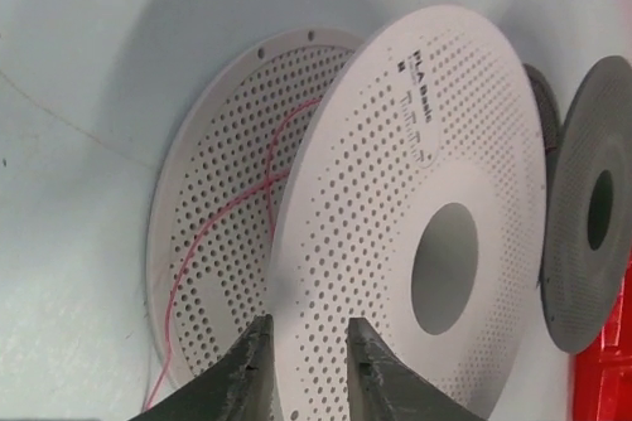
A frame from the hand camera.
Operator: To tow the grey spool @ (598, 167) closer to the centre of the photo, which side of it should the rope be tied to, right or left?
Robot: left
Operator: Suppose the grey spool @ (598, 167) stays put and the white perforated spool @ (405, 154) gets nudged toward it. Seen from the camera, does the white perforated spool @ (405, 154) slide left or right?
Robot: right
